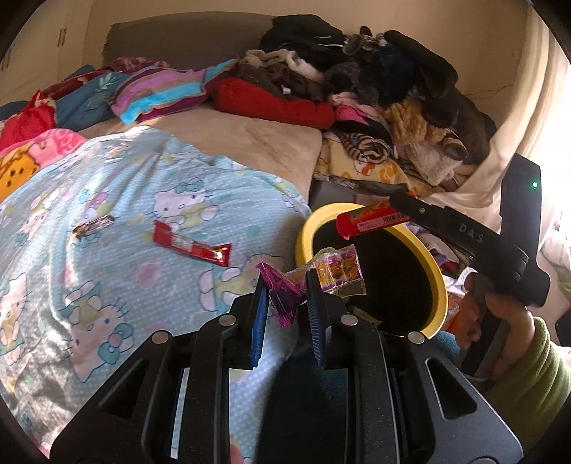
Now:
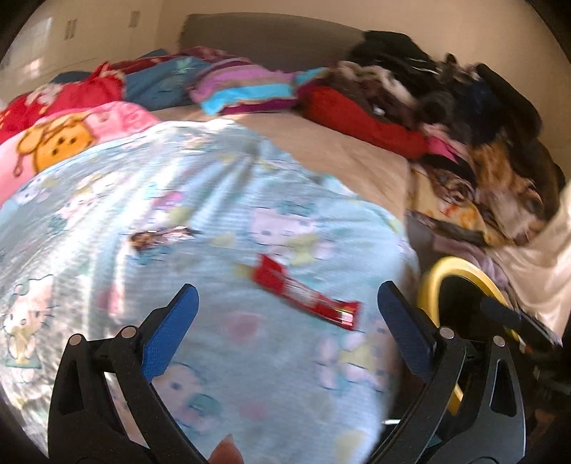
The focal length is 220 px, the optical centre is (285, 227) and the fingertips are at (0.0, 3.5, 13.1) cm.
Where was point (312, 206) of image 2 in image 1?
[201, 182]
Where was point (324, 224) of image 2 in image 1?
[211, 194]
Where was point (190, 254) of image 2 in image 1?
[113, 233]
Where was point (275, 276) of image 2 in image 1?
[165, 233]
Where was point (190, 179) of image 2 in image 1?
[111, 181]
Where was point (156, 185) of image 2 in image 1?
[87, 191]
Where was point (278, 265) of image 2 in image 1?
[169, 227]
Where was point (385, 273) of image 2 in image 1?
[265, 223]
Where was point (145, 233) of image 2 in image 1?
[82, 225]
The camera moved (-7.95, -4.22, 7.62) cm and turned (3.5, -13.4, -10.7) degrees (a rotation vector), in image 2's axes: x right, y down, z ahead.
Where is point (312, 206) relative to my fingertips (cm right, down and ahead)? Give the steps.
Same point in image 1: (201, 182)
Lens distortion: too large to triangulate
Estimated depth ≈ 30.0 cm
Right of the camera = (x - centre x) × depth / focal length = (312 - 285) × 30.0 / 220 = 3.7 cm
Down from the camera = (y - centre y) × depth / focal length = (206 - 227) × 30.0 / 220 = -2.9 cm
Offset = (right, down, depth) - fingertips = (3.7, -2.9, 30.0) - (0.0, 3.5, 13.1) = (3.7, -6.4, 16.9) cm
Between the fingers? no
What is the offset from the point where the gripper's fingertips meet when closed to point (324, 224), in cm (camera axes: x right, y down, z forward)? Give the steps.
Same point in image 1: (211, 194)
Lens distortion: too large to triangulate
Estimated depth ≈ 28.3 cm
Right of the camera ≈ 5.2 cm
Down from the camera ≈ -0.3 cm
Offset = (right, down, depth) - fingertips = (5.2, -0.3, 28.3) - (0.0, 3.5, 13.1) = (5.2, -3.8, 15.2) cm
Between the fingers? no
